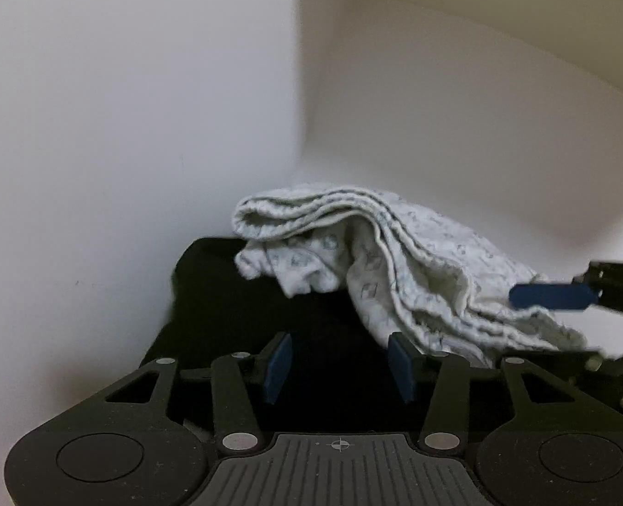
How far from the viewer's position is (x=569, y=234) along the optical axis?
0.32 meters

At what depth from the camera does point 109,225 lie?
0.581ft

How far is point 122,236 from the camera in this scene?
0.19 meters

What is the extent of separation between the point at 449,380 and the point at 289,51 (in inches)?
12.32

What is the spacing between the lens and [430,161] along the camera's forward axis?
1.165 feet

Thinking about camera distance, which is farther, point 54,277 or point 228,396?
point 54,277

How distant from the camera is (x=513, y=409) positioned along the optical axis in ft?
0.20

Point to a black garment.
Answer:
(223, 301)

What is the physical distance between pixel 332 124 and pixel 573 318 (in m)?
0.39

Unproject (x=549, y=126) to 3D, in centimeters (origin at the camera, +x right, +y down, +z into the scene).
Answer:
(26.7, -14.7, 30.4)

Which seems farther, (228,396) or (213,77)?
(213,77)

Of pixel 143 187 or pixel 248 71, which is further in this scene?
pixel 248 71

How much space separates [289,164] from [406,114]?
0.465ft

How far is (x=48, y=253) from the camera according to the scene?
0.456 feet

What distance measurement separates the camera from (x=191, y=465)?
5.2cm

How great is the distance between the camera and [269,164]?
0.34 meters

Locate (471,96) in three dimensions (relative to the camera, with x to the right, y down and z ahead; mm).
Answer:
(173, -175, 324)

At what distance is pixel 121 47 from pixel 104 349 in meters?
0.18
